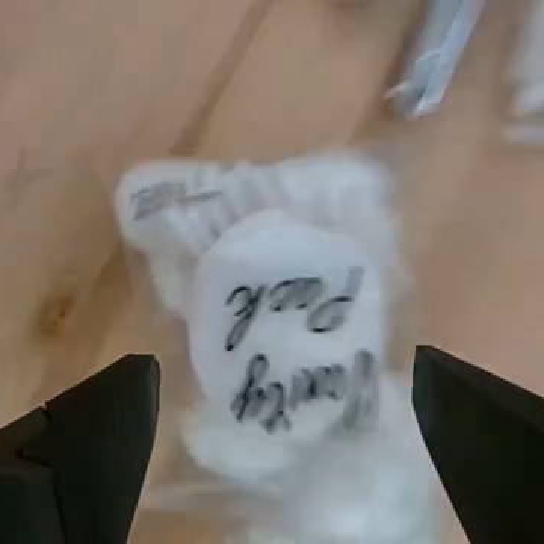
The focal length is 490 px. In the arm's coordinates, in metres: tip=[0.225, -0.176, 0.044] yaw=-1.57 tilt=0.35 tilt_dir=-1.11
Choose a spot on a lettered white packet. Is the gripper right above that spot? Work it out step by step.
Lettered white packet: pixel (289, 355)
Where the gripper would land: (262, 343)
Offset right in the image ≈ 0.007 m
Offset up in the image ≈ -0.004 m
Image right, in the arm's axes = (cos(yaw), sin(yaw)) = (cos(-1.57), sin(-1.57)) = (0.001, -1.000)
Image up, in the arm's axes = (-sin(yaw), cos(yaw)) = (1.000, 0.001)
Move = offset right · image right + offset up · image up = 0.007 · (0.001, -1.000) + (-0.004) · (1.000, 0.001) = (-0.004, -0.007) m
Target = tip + move = (0.225, -0.176) + (-0.004, -0.007) = (0.221, -0.183) m
Distance to move = √((-0.004)² + (-0.007)²) = 0.008 m
Lined up (within 0.02 m)? 0.008 < 0.02, so yes
